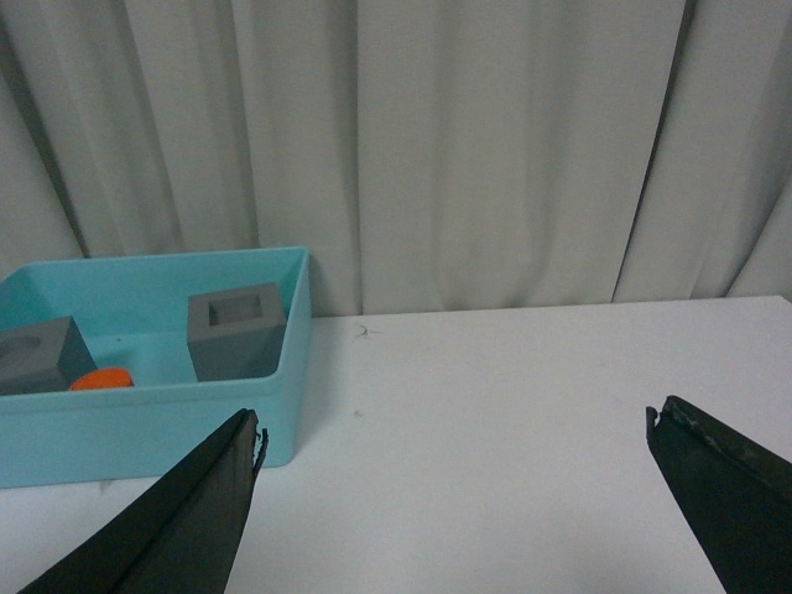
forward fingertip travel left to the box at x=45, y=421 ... 0.191 metres
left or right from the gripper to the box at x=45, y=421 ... left
